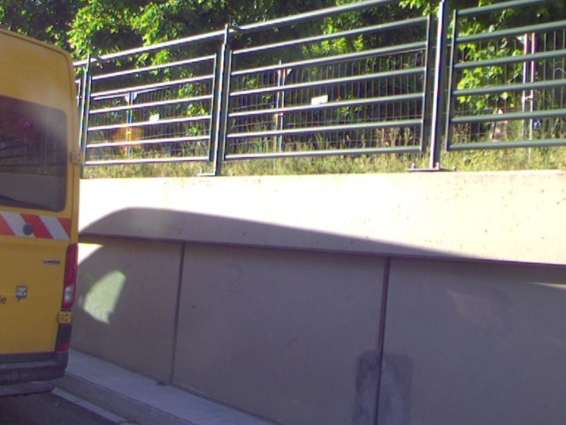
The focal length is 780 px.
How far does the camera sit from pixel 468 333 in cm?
461

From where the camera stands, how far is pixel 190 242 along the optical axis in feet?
20.2

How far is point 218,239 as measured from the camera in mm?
5971

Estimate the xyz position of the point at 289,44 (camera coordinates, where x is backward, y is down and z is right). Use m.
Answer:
(-5.80, -1.20, 0.04)

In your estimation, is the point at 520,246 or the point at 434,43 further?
the point at 434,43

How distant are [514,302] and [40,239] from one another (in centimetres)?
292

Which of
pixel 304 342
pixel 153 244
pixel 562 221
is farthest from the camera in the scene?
pixel 153 244

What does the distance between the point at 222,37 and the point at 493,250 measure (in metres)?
3.16

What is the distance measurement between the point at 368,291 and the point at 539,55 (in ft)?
5.68

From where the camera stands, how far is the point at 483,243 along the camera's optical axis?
4.51 meters

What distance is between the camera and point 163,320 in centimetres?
644

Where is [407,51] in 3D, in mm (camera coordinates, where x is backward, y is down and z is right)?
(-5079, -995, 794)

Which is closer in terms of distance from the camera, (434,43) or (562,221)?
(562,221)

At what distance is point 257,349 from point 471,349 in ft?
5.62

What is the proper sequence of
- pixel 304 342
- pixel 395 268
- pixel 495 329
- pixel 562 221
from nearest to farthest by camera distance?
pixel 562 221 → pixel 495 329 → pixel 395 268 → pixel 304 342

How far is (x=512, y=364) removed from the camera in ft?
14.5

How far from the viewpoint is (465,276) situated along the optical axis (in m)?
4.66

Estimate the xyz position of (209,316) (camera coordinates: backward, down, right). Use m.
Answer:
(-6.08, 0.79, -0.58)

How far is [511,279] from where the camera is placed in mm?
4491

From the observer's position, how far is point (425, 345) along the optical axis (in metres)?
4.78

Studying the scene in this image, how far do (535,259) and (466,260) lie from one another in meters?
0.40

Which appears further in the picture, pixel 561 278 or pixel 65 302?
pixel 65 302

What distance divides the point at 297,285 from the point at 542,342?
5.86 ft
